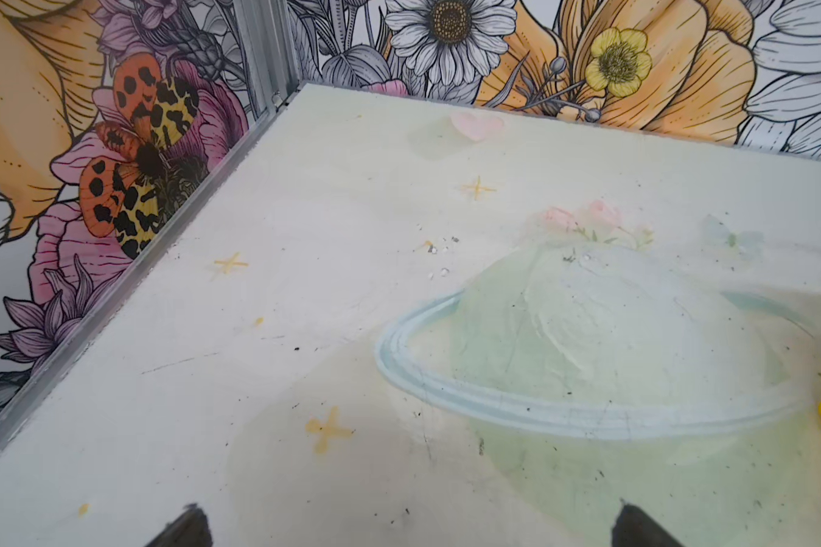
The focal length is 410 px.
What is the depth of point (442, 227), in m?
0.31
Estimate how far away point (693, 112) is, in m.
0.41
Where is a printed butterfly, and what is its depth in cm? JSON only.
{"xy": [122, 187], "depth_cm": 31.8}
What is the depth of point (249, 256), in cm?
28.7
